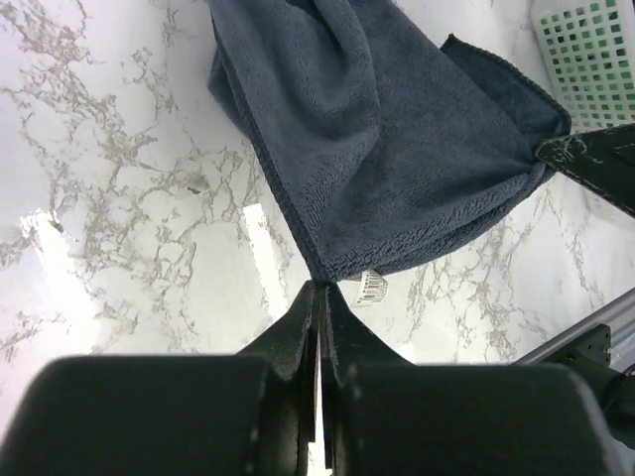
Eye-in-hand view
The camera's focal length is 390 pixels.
Estimate the distance from the camera to the point at 574,215. Reply in plain English.
The camera sees the point at 574,215 at a depth of 48.4 cm.
At what distance from the camera does the point at 568,33 appear? Reply in plain English.
The distance from the camera to the point at 568,33 is 36.0 cm.
Estimate how far from the lens the point at 468,316 is. Reply in plain English.
From the look of it, the point at 468,316 is 42.7 cm from the camera.
Pick the nearer of the point at 42,432 and the point at 299,283. Reply in plain English.
Between the point at 42,432 and the point at 299,283, the one more in the foreground is the point at 42,432.
